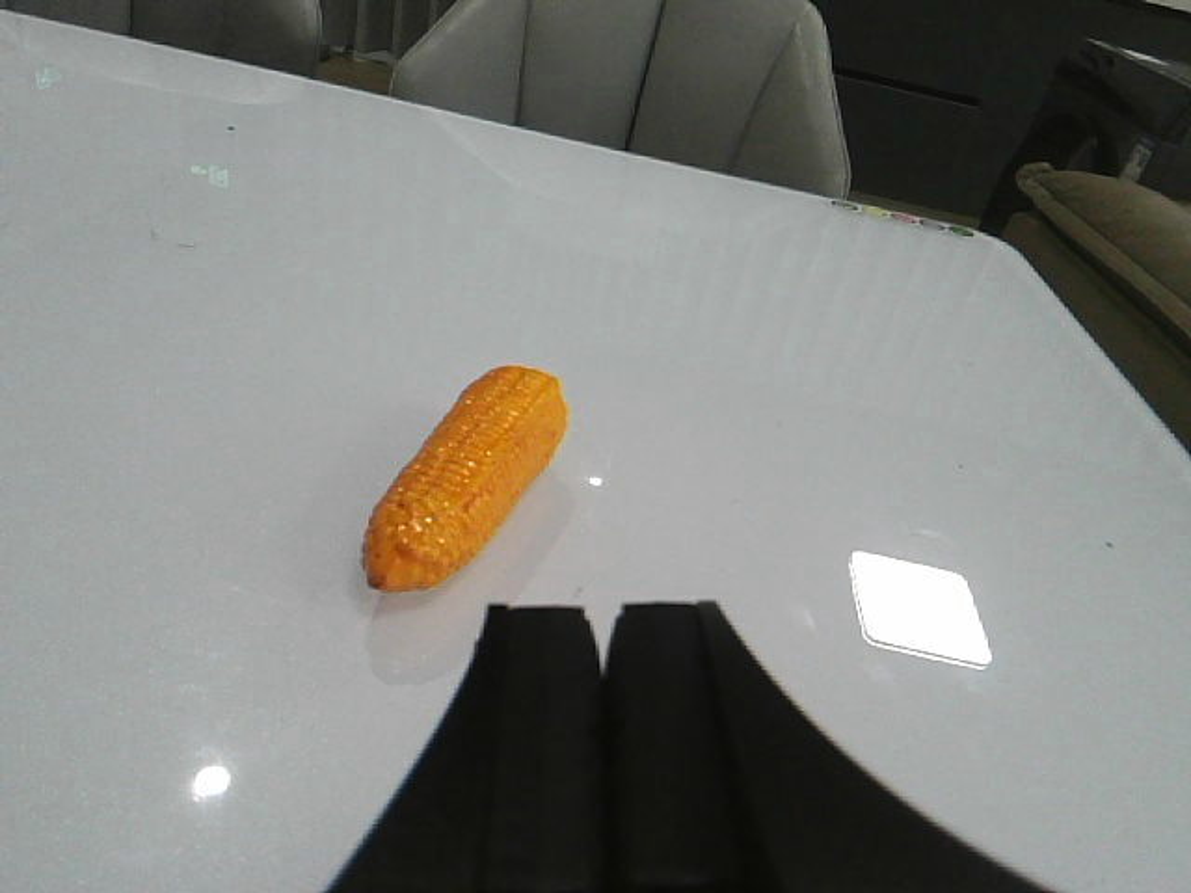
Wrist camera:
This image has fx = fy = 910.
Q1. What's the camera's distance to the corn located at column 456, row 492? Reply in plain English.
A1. From where the picture was taken, the corn located at column 456, row 492 is about 32.7 cm away.

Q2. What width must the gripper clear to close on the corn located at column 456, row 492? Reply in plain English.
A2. The breadth of the corn located at column 456, row 492 is about 4.1 cm.

